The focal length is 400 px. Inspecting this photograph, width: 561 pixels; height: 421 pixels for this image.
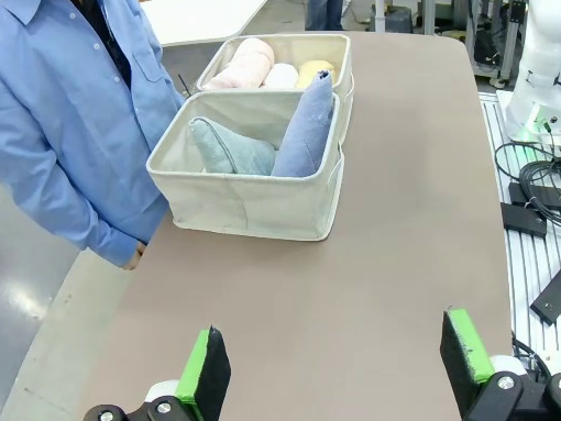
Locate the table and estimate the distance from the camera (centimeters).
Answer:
[414,189], 67.4 centimeters

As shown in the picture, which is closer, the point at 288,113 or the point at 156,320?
the point at 156,320

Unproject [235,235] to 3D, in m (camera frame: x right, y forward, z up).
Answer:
(-0.074, 0.660, -0.042)

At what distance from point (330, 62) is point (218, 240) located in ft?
1.570

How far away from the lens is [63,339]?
5.033 feet

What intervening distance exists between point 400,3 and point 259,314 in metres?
3.514

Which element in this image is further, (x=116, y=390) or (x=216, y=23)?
(x=216, y=23)

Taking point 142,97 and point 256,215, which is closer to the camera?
point 256,215

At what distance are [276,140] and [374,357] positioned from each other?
449mm

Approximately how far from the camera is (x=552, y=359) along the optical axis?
21.56 inches

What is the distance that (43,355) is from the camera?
148.7cm

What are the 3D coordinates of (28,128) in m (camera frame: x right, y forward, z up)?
(-0.456, 0.607, 0.150)

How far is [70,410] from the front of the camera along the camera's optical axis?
1303mm

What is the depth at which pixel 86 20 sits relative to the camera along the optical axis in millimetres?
611

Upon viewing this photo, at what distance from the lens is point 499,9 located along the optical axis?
7.738 ft

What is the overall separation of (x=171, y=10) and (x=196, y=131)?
1187mm

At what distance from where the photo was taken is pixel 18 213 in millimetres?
2175

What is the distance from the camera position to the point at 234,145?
0.702m
